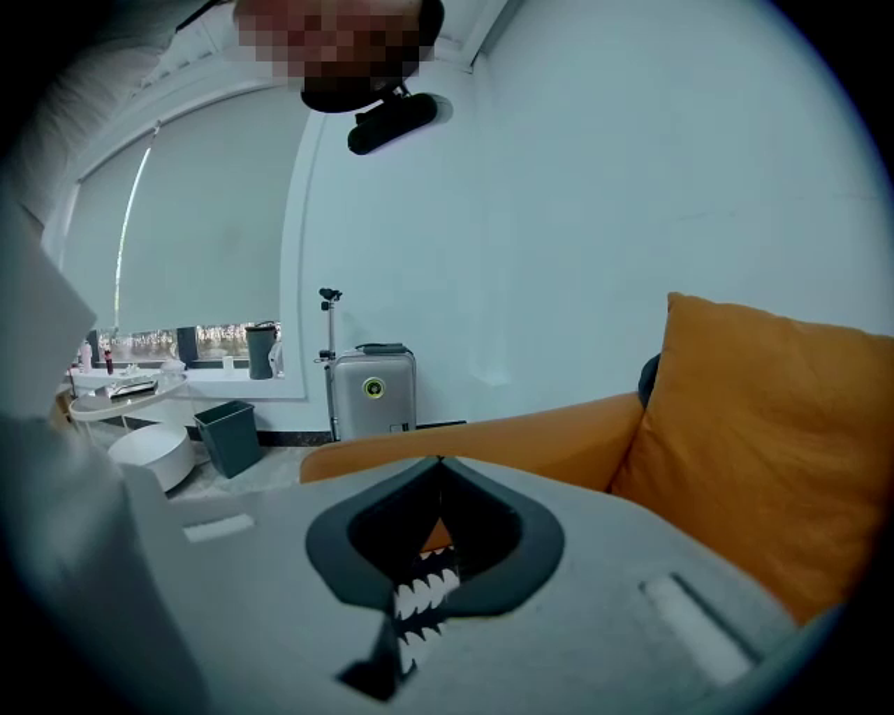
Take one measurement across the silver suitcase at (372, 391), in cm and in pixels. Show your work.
Physical span ≈ 31.0 cm
Endpoints: (332, 394), (414, 388)
Span in pixels = √((414 − 332)² + (394 − 388)²) = 82 px
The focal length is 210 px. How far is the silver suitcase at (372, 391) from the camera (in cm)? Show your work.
Depth = focal length × physical span ÷ span in pixels = 210 × 31.0 ÷ 82 = 79.4 cm
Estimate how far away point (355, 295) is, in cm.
92.1
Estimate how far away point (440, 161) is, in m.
0.893
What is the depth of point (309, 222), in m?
0.800
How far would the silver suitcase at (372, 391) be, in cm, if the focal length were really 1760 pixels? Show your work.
Depth = focal length × physical span ÷ span in pixels = 1760 × 31.0 ÷ 82 = 665.4 cm
